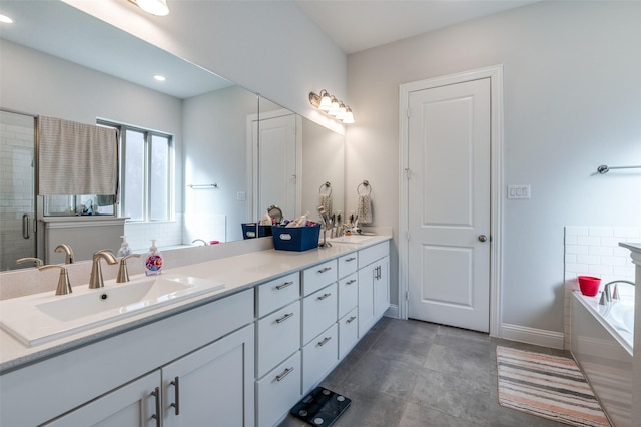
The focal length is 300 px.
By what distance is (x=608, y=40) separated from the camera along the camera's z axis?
2.26 metres

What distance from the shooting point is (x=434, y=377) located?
6.61 ft

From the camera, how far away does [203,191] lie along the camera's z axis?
1756mm

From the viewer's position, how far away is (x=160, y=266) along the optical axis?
135 cm

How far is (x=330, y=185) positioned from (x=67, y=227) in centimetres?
217

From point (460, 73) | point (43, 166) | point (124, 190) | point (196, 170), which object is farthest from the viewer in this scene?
point (460, 73)

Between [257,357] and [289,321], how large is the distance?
259mm

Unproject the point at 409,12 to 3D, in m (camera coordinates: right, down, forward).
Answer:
(0.78, -1.76, 2.60)

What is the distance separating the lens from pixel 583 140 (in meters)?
2.33

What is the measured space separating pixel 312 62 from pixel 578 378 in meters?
3.17

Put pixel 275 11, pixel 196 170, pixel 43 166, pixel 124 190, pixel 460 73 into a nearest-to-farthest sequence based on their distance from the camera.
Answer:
pixel 43 166, pixel 124 190, pixel 196 170, pixel 275 11, pixel 460 73

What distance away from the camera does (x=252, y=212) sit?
2094mm

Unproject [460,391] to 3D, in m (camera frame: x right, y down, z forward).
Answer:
(0.88, 1.12, 1.87)

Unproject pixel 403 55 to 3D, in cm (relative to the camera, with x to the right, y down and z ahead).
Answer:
(84, -161, 302)

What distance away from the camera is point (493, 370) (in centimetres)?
210

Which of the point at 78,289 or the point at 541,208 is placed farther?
the point at 541,208

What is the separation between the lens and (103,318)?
0.84 metres

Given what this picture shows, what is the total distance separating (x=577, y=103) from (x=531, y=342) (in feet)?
6.51

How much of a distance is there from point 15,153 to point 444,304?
3.09 m

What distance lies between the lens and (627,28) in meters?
2.21

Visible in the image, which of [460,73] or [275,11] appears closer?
[275,11]

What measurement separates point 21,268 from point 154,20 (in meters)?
1.21

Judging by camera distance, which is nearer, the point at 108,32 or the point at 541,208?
the point at 108,32
